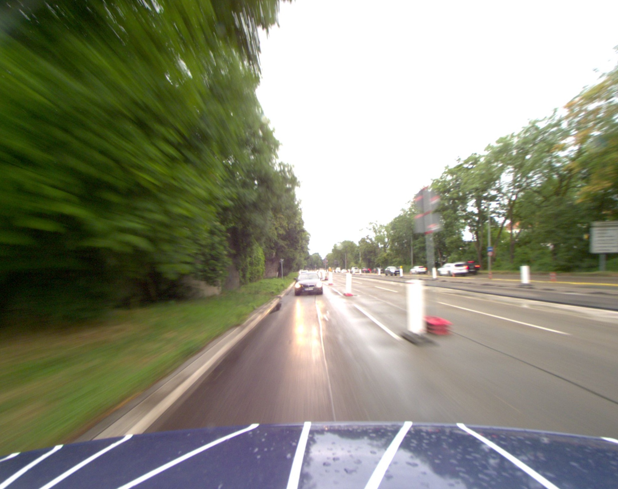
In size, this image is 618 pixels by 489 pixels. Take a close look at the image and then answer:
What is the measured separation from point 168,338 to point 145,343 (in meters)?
0.50

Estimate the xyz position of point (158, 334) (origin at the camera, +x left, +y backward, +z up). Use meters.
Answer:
(3.16, -6.05, -1.88)

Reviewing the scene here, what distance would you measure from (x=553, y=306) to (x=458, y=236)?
40644 mm

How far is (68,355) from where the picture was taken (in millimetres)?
4646

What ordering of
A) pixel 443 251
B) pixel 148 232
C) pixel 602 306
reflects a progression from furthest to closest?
pixel 443 251 → pixel 602 306 → pixel 148 232

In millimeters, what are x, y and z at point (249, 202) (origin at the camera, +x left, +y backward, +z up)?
(2524, -12860, 1728)

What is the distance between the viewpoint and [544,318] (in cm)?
880

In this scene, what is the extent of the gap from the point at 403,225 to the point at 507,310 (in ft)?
184

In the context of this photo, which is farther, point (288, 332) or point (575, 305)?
point (575, 305)

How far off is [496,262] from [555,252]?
1012 cm

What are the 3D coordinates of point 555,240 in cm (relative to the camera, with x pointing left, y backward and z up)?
(-2325, -2834, 27)

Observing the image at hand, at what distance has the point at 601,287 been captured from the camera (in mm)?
16938

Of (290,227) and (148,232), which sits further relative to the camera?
(290,227)

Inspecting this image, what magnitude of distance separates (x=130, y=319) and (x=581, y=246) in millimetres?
34902

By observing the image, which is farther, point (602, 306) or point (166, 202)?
point (602, 306)

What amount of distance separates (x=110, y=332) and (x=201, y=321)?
2015 mm

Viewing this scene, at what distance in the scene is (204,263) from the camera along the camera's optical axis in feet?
38.3

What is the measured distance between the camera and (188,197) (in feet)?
15.1

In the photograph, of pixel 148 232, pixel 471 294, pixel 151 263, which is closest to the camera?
pixel 148 232

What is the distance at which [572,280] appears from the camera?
75.9 ft

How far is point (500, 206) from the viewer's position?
43.1m

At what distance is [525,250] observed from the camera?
1416 inches

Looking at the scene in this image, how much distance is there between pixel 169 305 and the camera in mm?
12390
